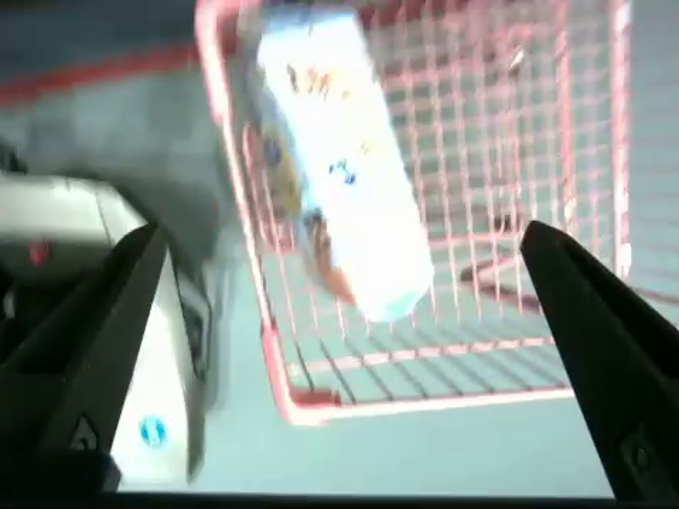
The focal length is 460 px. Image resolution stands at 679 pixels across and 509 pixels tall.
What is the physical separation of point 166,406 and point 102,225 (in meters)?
0.347

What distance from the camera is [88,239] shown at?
2.462 feet

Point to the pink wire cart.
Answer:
(277, 371)

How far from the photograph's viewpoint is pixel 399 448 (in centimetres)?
112.7

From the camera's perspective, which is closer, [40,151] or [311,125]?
[311,125]

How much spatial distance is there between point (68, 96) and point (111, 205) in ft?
0.878

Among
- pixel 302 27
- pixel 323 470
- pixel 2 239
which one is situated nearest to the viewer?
pixel 302 27

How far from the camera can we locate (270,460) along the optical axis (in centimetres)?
111.0

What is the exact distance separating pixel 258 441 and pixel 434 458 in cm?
43.7

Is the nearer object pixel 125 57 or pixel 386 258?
pixel 386 258

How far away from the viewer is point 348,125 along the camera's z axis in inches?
13.05

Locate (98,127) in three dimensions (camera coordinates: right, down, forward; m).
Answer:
(-0.469, -0.246, 0.862)

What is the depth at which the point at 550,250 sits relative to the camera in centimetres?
11.6

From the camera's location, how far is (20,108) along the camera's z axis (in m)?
0.821

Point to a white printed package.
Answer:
(341,168)

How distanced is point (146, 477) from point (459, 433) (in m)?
0.712

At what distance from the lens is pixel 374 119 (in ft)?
1.104

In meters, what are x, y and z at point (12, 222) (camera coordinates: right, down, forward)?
(-0.543, -0.053, 0.722)

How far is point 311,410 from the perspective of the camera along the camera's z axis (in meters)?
0.349
